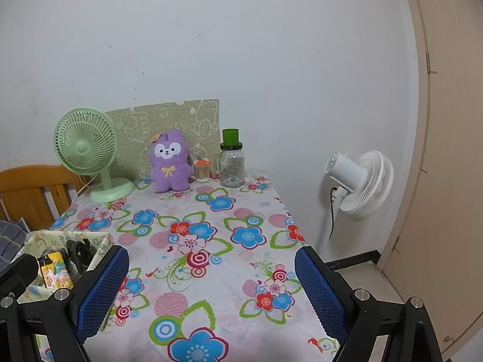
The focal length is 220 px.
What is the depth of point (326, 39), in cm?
63.5
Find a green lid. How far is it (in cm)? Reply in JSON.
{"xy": [230, 137], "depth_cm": 66.7}
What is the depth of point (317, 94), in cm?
73.8
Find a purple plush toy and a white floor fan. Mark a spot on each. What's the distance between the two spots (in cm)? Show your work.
Purple plush toy: pixel (169, 161), depth: about 71.2 cm
White floor fan: pixel (361, 184), depth: about 67.8 cm
Difference in the image plane: about 69.8 cm
Depth difference = 71.2 - 67.8 = 3.4 cm
Distance = sqrt(difference in the image plane^2 + depth difference^2) = sqrt(69.8^2 + 3.4^2) = 69.9 cm
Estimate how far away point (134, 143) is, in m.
0.800
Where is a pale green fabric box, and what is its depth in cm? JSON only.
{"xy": [34, 246], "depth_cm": 34.0}
